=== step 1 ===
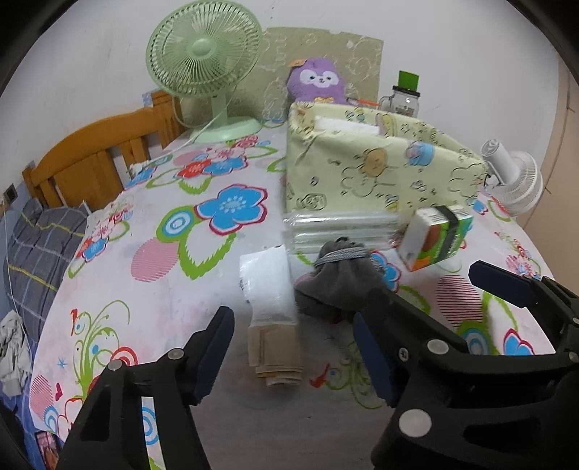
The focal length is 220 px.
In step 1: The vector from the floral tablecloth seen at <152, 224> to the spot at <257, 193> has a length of 13.4 cm.
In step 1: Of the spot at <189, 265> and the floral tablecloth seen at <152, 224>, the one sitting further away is the floral tablecloth seen at <152, 224>.
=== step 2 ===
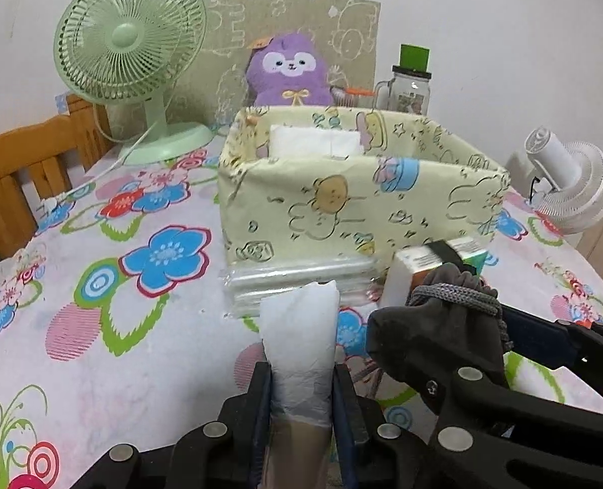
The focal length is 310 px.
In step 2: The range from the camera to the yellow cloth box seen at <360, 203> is 18.1 cm.
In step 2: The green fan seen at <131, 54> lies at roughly 30.7 cm from the camera.
